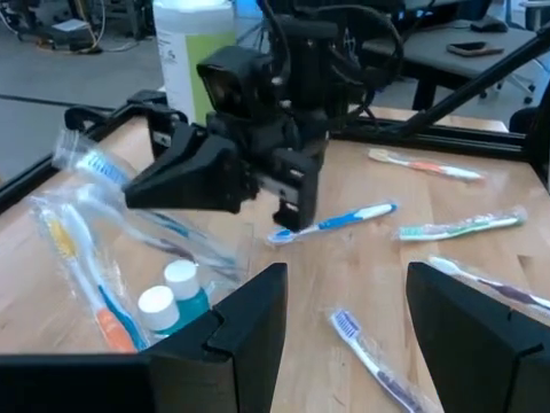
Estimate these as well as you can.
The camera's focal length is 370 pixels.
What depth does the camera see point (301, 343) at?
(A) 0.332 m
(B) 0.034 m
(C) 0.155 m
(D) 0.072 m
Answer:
(A) 0.332 m
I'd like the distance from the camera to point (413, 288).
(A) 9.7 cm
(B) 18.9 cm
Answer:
(A) 9.7 cm
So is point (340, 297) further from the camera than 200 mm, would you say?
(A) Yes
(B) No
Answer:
(A) Yes
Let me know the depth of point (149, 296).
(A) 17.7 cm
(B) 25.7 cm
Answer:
(B) 25.7 cm
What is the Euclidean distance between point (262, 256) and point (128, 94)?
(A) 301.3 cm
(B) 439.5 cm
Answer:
(A) 301.3 cm
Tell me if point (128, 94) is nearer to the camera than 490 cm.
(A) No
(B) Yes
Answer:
(B) Yes
